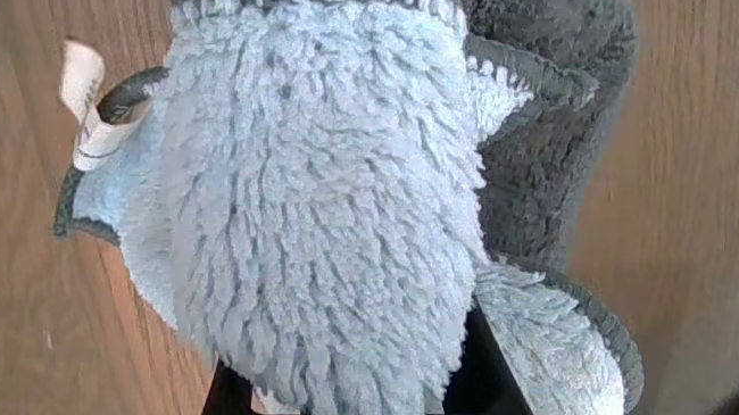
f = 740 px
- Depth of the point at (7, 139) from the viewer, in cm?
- 38 centimeters
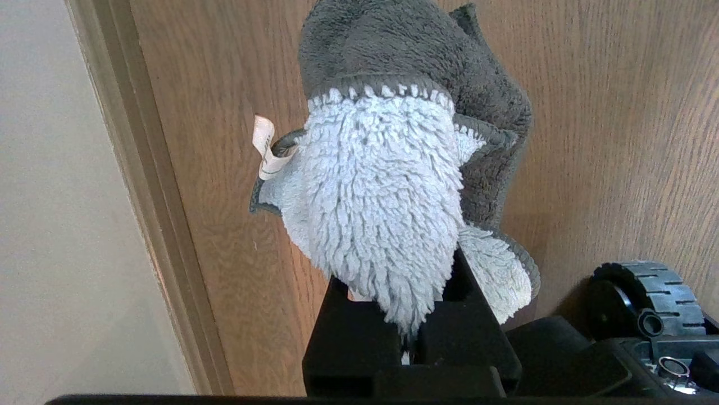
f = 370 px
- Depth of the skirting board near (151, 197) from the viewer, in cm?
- 43 centimeters
